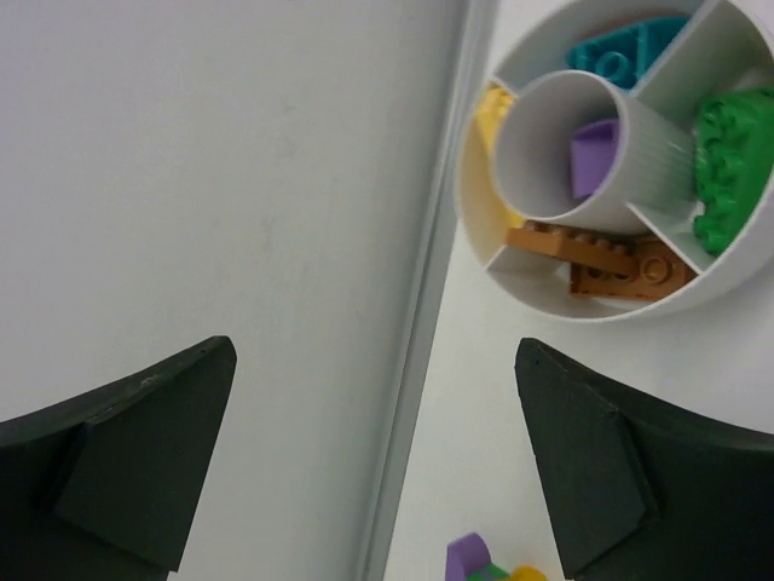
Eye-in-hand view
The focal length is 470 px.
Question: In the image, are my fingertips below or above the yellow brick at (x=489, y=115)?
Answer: Below.

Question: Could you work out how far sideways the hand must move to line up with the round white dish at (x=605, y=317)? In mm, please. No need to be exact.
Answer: Right by 101 mm.

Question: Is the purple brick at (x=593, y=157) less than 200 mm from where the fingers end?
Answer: Yes.

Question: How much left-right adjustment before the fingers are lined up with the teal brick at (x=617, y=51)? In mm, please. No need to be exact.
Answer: Right by 117 mm.

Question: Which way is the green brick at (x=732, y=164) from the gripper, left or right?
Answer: Right.

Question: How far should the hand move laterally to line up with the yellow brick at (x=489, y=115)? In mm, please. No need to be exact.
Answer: Right by 55 mm.

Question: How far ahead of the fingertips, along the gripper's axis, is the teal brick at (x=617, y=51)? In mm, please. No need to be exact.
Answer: 155 mm.

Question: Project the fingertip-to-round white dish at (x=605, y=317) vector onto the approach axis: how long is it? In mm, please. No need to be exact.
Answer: 42 mm.

